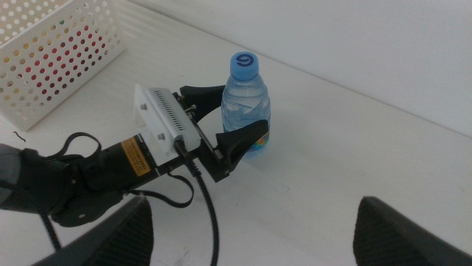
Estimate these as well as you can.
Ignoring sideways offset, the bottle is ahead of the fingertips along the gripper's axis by 27.7 cm.
